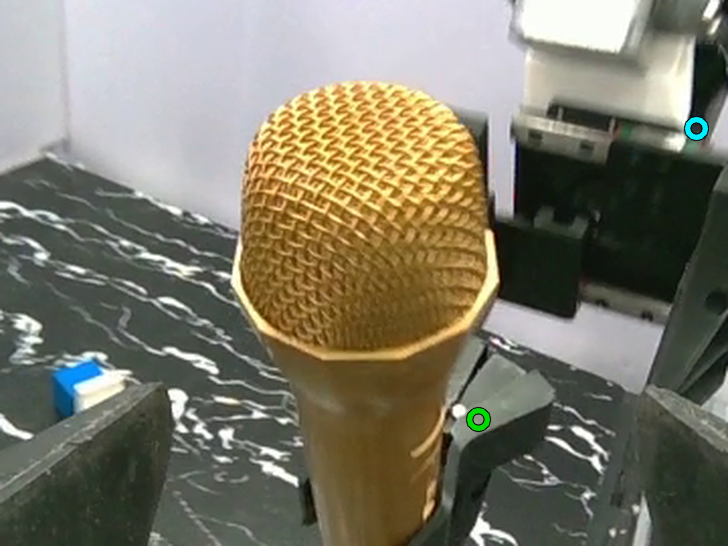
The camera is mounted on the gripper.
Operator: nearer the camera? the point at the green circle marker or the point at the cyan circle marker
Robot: point at the green circle marker
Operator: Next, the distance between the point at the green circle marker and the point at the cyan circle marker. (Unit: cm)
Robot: 18
